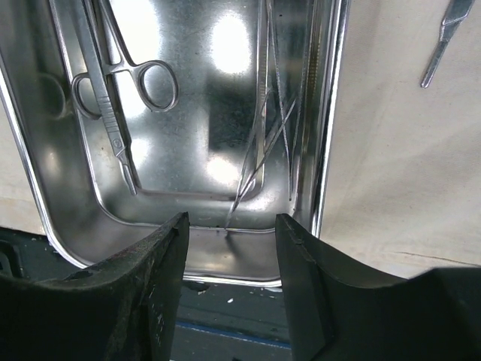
Q: How far in front of the end effector tip, along its axis, is the thin metal instrument near (x=448, y=25)?
Options: 49 mm | 72 mm
A: 72 mm
Q: Say whether the arm needs to shift left or right to align with the thin metal instrument near (x=448, y=25).
Options: left | right
A: right
